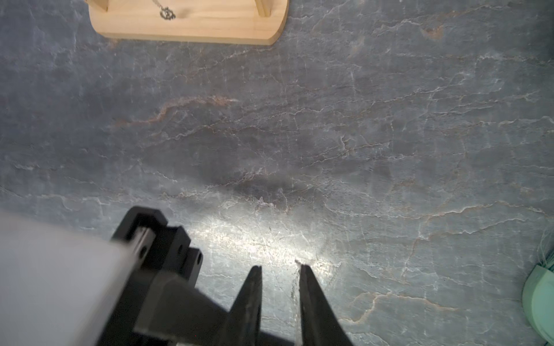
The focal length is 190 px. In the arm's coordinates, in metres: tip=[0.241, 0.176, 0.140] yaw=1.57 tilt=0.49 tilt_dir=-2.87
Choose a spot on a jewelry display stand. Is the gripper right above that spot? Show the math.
Jewelry display stand: at (243, 22)
Where the gripper would land: (295, 216)
Offset right in the picture ≈ -0.059 m
Offset up in the picture ≈ 0.204 m
Picture right, in the arm's axes = (cos(yaw), sin(yaw)) = (cos(1.57), sin(1.57)) = (0.001, 1.000)
Picture up, in the arm's axes = (-sin(yaw), cos(yaw)) = (-1.000, 0.001)
Move = offset right × picture right + offset up × picture up = -0.059 × (0.001, 1.000) + 0.204 × (-1.000, 0.001) = (-0.204, -0.059) m
Target = tip + move = (0.241, 0.176) + (-0.204, -0.059) = (0.037, 0.117) m
Length of the move = √((-0.204)² + (-0.059)²) = 0.212 m
Lined up (within 0.02 m)? 0.212 ≥ 0.02, so no
